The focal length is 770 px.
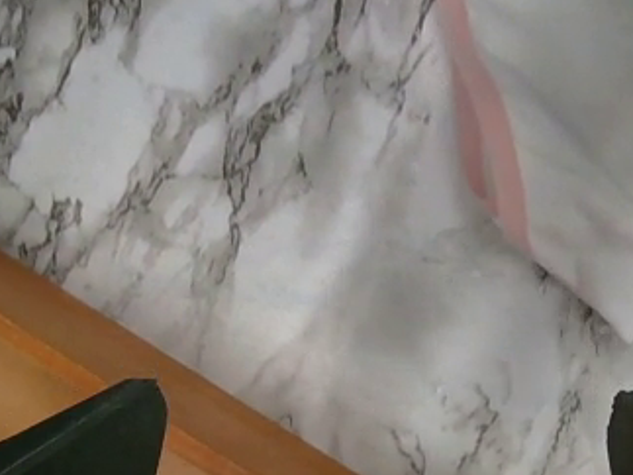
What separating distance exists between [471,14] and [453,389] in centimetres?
12.1

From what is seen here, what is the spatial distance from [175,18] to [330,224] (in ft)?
0.284

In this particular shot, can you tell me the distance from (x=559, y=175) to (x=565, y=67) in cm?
3.4

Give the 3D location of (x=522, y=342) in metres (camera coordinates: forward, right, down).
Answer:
(0.243, 0.067, 0.034)

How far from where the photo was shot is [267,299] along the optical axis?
26.3cm

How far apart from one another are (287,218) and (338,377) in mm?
56

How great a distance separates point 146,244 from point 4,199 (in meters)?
0.054

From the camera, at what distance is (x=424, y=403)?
250 mm

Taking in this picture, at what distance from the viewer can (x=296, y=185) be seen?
26.1 cm

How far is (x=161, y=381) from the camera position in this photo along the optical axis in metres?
0.246

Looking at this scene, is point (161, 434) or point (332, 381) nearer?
point (161, 434)

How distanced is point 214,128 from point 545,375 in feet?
0.451

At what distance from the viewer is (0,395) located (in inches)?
11.00

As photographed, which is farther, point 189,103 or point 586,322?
point 189,103

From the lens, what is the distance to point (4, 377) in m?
0.279

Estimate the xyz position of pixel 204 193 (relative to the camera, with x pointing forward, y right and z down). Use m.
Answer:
(0.268, -0.037, -0.014)

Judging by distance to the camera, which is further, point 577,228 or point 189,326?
point 189,326

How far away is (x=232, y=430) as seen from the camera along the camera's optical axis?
0.774 ft

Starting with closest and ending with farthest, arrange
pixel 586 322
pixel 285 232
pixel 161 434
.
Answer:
pixel 161 434
pixel 586 322
pixel 285 232

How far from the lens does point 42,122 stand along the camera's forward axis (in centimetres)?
28.2

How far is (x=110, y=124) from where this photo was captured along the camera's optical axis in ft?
0.908

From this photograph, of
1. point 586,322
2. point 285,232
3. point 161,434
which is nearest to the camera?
point 161,434

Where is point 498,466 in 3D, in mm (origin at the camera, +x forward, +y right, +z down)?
(243, 60, 75)
